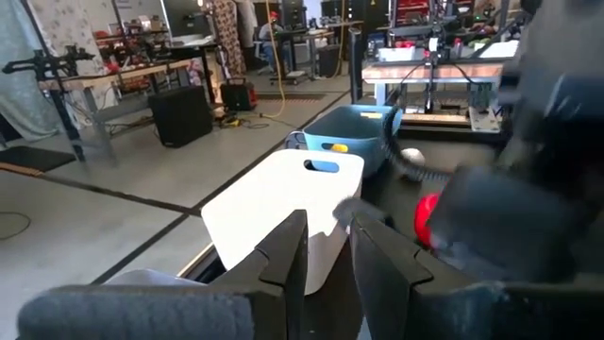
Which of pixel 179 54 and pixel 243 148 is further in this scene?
pixel 179 54

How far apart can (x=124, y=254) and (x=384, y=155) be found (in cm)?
173.6

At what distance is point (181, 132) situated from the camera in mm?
3342

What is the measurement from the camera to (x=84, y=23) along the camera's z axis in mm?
3567

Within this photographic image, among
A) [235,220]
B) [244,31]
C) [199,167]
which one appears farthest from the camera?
[244,31]

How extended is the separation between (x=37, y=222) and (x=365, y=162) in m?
2.592

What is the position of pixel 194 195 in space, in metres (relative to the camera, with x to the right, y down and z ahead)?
(-0.822, 0.170, 2.303)

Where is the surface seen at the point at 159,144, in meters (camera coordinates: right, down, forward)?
(-1.643, -0.312, 3.452)

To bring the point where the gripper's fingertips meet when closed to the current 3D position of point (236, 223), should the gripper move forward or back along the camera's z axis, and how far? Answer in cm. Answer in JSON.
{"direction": "forward", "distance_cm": 21.4}

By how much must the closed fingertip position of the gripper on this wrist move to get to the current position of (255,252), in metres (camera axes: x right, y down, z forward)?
(-0.021, 0.000, -0.038)

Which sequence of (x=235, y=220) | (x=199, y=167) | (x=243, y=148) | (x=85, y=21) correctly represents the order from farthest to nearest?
1. (x=85, y=21)
2. (x=243, y=148)
3. (x=199, y=167)
4. (x=235, y=220)

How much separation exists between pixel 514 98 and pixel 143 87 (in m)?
4.107

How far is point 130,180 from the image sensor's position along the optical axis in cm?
264.4

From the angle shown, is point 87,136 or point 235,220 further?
point 87,136

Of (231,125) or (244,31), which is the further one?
(244,31)

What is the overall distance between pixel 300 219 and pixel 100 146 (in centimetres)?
355.7

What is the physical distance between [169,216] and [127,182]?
0.847m

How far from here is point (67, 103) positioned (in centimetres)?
305.1

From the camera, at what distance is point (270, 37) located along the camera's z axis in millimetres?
4866

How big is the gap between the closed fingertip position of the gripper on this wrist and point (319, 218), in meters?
0.316

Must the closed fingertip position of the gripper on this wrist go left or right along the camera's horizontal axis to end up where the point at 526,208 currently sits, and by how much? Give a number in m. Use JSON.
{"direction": "right", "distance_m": 0.070}

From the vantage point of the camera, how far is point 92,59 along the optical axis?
3.000 metres

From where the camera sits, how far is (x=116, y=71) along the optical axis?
300.6 centimetres

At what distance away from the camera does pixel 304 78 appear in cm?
543.2

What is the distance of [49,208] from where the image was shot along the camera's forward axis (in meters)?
2.324

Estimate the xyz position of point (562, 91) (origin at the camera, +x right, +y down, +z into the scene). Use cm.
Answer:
(9.9, -3.1, 11.5)
